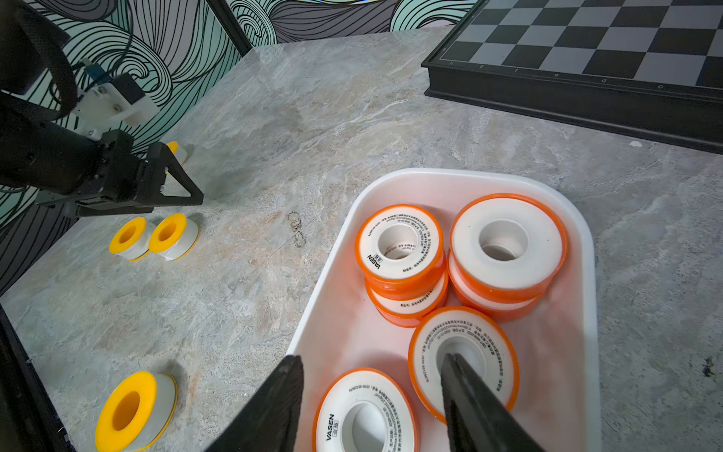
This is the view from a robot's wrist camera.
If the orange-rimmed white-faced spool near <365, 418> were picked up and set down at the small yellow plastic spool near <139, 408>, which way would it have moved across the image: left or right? left
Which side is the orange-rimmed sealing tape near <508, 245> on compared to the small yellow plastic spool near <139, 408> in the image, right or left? right
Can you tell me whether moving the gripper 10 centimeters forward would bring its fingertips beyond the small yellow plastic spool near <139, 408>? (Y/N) Y
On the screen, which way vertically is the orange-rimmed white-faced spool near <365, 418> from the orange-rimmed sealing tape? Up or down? down
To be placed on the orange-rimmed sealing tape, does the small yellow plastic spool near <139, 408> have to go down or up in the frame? up
